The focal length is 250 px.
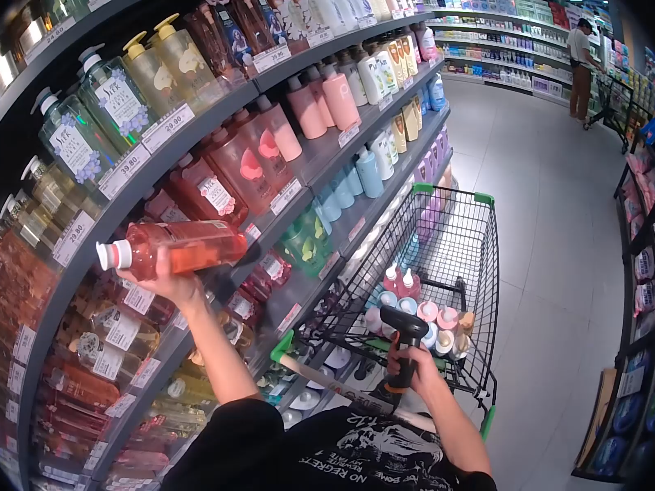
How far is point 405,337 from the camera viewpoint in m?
0.423

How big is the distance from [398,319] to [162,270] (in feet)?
1.281

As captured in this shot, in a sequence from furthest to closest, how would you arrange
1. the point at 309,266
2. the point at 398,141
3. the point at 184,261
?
1. the point at 398,141
2. the point at 309,266
3. the point at 184,261

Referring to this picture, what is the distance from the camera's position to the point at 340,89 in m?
0.621

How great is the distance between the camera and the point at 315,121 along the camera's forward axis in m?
0.737

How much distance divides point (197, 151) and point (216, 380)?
46.0 centimetres

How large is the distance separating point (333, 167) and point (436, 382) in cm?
56.9

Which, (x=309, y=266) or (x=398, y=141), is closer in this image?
(x=309, y=266)

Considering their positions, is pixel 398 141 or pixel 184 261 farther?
pixel 398 141

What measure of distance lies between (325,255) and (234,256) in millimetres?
508

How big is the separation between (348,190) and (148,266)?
2.634 feet

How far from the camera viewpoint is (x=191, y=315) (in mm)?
310

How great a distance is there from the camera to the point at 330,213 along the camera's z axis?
3.070ft

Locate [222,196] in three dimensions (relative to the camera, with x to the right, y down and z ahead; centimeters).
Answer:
(-24.2, -11.5, 54.0)

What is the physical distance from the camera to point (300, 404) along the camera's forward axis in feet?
3.237

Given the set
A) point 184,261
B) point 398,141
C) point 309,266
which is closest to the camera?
point 184,261

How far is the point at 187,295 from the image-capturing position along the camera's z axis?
0.964 feet

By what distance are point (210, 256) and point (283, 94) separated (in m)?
0.546

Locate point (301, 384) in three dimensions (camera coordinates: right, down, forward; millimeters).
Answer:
(-108, 596, 955)

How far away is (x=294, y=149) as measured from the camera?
703 millimetres

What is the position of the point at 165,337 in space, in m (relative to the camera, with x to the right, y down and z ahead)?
(-0.369, 0.209, 0.459)

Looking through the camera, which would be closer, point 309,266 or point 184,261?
point 184,261

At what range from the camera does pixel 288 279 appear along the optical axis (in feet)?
2.916
